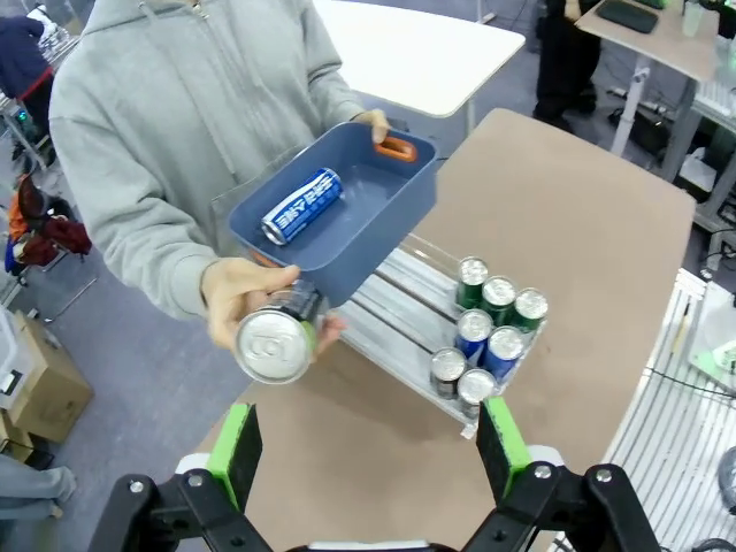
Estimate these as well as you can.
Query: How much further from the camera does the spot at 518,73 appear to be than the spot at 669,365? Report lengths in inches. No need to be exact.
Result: About 72in.
